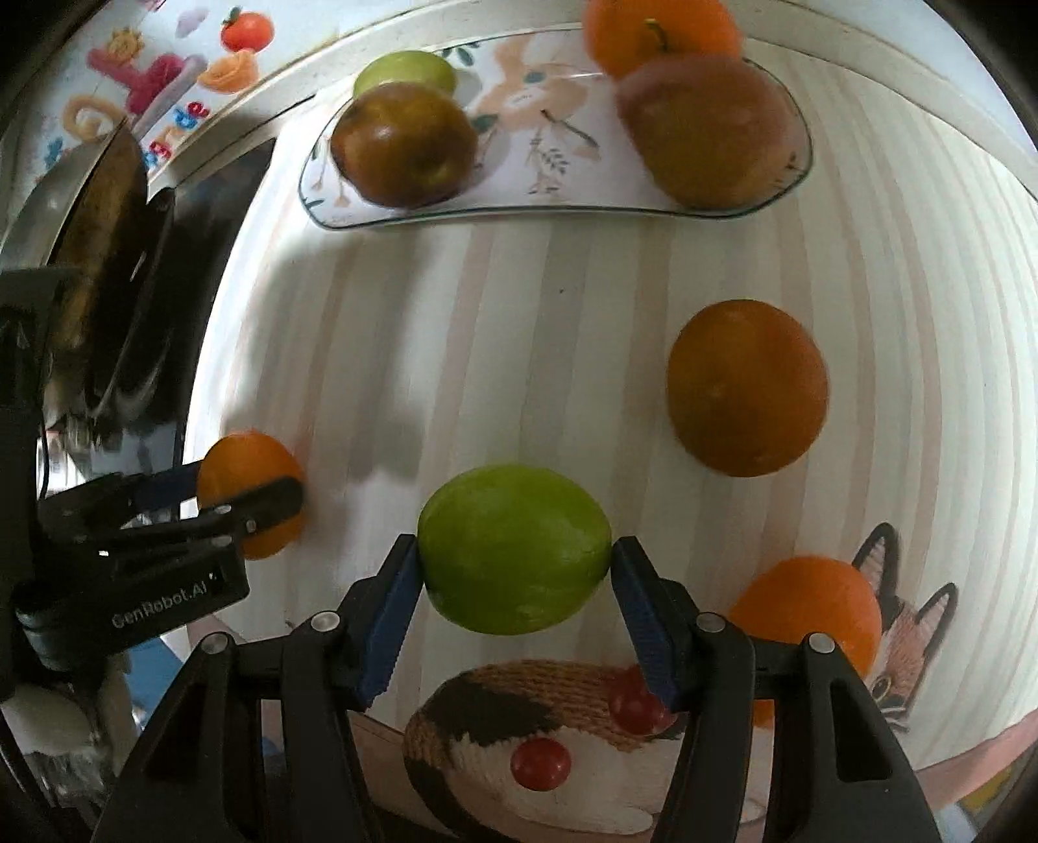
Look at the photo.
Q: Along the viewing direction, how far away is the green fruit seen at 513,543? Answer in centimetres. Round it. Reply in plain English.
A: Depth: 10 cm.
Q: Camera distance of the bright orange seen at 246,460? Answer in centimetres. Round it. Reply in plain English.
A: It's 15 cm away.
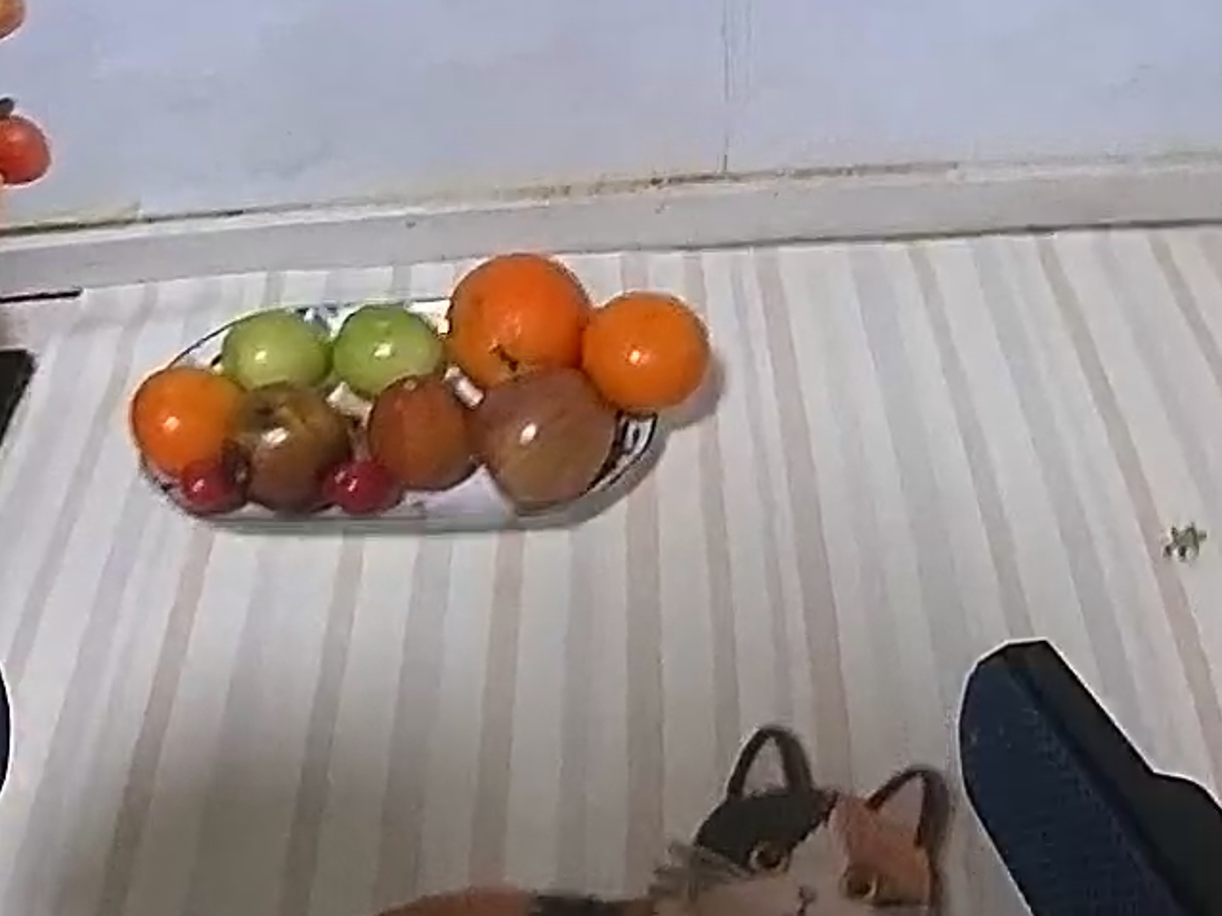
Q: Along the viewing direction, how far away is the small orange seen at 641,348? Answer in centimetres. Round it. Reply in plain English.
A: Depth: 56 cm.
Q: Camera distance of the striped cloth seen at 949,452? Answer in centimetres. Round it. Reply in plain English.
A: It's 57 cm away.
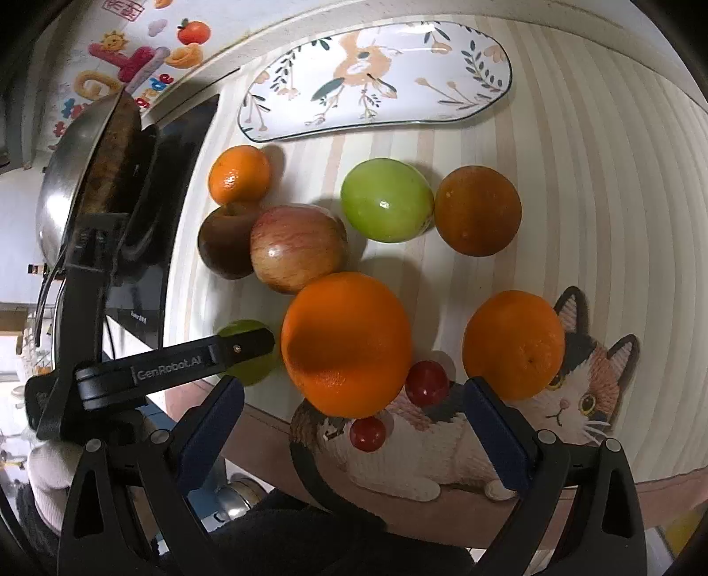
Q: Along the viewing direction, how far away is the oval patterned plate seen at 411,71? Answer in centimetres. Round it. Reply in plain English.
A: Depth: 18 cm.
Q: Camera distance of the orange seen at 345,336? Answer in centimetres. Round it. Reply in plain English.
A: It's 14 cm away.
